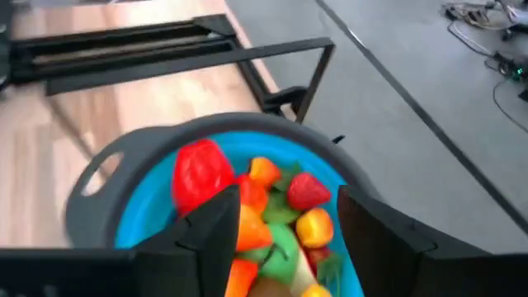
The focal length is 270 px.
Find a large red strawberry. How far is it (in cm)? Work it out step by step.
Pixel: (200, 175)
Edges: (172, 188), (224, 156)
Size in pixels = √((224 − 172)² + (188 − 156)²) = 61 px
Actual size ≈ 4.7 cm
Depth = focal length × actual size ÷ size in pixels = 270 × 4.7 ÷ 61 = 20.8 cm
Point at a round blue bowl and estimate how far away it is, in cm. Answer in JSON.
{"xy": [148, 150], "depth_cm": 19.7}
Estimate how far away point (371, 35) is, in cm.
212.0
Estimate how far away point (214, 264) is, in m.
0.07
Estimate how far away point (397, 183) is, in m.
1.39
